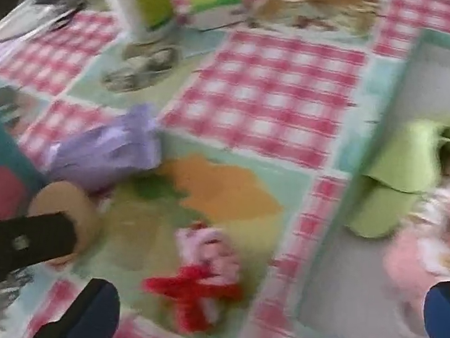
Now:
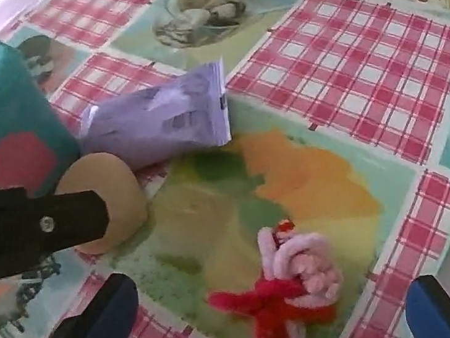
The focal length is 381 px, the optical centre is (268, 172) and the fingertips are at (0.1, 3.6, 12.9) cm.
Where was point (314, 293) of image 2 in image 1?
[220, 274]
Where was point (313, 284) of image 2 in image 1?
[218, 266]
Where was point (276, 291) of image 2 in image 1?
[191, 276]
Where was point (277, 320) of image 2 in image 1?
[193, 299]
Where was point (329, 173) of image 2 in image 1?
[239, 184]
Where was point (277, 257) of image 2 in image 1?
[190, 248]
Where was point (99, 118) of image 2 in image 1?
[59, 154]
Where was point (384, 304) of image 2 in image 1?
[283, 283]
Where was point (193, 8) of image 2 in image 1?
[135, 56]
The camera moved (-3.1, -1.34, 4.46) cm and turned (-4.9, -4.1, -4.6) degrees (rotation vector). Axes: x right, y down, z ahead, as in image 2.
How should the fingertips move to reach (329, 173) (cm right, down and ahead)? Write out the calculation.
In image 1: (239, 184)
Lens distortion: small
Corrected for the turn = (239, 184) rotated by (4.9, 4.1, 4.6) degrees = (267, 150)
Shift in x = 267 - 329 = -62 px
Pixels from centre = 267 - 268 = -1 px
Depth = (focal length * move right - pixels from centre * move ahead) / shift = (381 * (-3.1) - (-1) * 4.46) / (-62) = (-1181.1 - (-4.46)) / (-62) = -1176.64 / (-62) = 19.0 cm
Right of the camera = (x - centre x) * depth / focal length = (329 - 268) * 19.0 / 381 = 3.0 cm
Down from the camera = (y - centre y) * depth / focal length = (173 - 172) * 19.0 / 381 = 0.0 cm
From the fingertips = (right, down, depth) - fingertips = (3.0, 0.0, 19.0) - (0.1, 3.6, 12.9) = (2.9, -3.6, 6.1) cm
Between the fingers? no
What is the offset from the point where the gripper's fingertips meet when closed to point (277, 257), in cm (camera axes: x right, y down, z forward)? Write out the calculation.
In image 1: (190, 248)
Lens distortion: small
Corrected for the turn = (190, 248) rotated by (4.9, 4.1, 4.6) degrees = (214, 209)
Shift in x = 214 - 277 = -63 px
Pixels from centre = 214 - 268 = -54 px
Depth = (focal length * move right - pixels from centre * move ahead) / shift = (381 * (-3.1) - (-54) * 4.46) / (-63) = (-1181.1 - (-240.84)) / (-63) = -940.26 / (-63) = 14.9 cm
Right of the camera = (x - centre x) * depth / focal length = (277 - 268) * 14.9 / 381 = 0.4 cm
Down from the camera = (y - centre y) * depth / focal length = (257 - 172) * 14.9 / 381 = 3.3 cm
From the fingertips = (right, down, depth) - fingertips = (0.4, 3.3, 14.9) - (0.1, 3.6, 12.9) = (0.3, -0.3, 2.0) cm
Between the fingers? no
